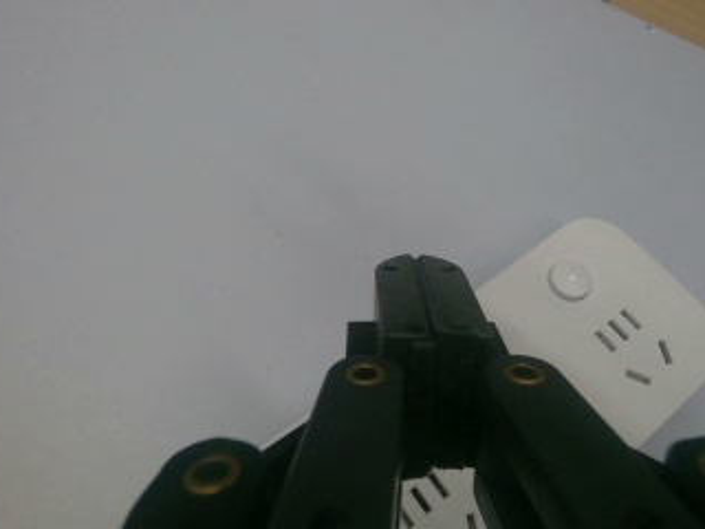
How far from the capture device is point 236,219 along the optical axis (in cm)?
20.6

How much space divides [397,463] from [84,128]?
23.2 cm

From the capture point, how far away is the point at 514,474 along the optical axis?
0.205 feet

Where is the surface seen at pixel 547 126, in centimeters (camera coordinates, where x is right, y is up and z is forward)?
(9.6, 6.8, 23.2)

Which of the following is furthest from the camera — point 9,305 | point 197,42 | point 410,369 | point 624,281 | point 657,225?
point 197,42

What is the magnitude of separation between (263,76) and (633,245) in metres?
0.19

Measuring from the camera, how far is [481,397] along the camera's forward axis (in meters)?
0.07

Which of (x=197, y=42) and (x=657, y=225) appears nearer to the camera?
(x=657, y=225)

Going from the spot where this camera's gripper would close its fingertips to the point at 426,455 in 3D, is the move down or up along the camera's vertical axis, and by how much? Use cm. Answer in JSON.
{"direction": "down", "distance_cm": 2.5}

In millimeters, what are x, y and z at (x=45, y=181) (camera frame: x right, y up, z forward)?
(-135, 36, 213)

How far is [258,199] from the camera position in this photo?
0.21 metres

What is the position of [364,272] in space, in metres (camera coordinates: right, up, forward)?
(0.005, -0.003, 0.197)

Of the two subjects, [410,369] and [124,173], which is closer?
[410,369]

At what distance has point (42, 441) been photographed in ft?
0.55

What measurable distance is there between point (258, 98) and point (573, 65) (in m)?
0.17

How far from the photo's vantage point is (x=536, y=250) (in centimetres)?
16.8

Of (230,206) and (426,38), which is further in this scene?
(426,38)

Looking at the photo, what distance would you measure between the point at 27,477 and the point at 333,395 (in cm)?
15.2

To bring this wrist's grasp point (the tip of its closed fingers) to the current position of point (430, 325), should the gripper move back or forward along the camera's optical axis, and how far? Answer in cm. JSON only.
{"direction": "back", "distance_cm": 3.3}

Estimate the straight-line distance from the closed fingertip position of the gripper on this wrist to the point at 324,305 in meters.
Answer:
0.08

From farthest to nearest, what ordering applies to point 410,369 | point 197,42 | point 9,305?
point 197,42, point 9,305, point 410,369

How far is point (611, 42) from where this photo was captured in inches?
10.21

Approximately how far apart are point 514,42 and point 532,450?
256mm

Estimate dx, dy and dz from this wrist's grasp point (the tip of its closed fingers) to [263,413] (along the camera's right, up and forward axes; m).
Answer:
(-0.043, -0.047, 0.060)

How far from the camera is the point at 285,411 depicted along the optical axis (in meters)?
0.17

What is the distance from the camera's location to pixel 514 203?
21.3cm

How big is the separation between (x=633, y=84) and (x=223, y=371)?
246mm
